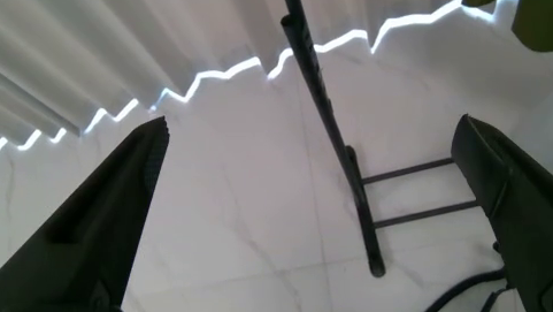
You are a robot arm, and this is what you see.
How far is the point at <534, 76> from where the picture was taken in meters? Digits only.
1.18
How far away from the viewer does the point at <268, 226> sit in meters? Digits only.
1.23
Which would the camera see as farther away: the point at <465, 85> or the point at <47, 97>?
point at <47, 97>
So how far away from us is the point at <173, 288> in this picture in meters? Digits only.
1.22
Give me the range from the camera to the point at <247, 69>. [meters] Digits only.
1.58
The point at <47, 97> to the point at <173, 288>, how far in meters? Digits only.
0.96
